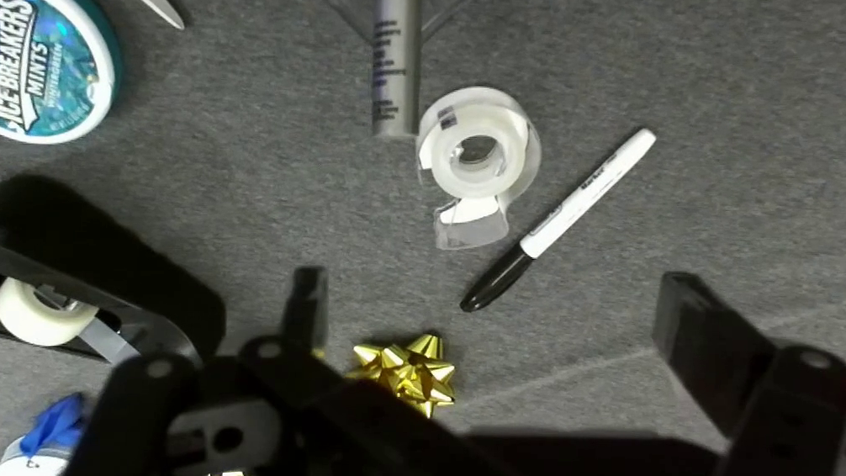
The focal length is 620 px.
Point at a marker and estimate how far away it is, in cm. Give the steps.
Pixel: (519, 258)
Endpoints: (465, 311), (651, 132)
Size in pixels = sqrt((651 - 465)^2 + (311 - 132)^2) = 258 px
Real size: about 13.8 cm
Distance from the camera = focal length * real size / size in pixels = 620 * 13.8 / 258 = 33.2 cm
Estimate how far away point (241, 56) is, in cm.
27.6
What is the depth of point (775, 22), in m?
0.277
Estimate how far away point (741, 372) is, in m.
0.126
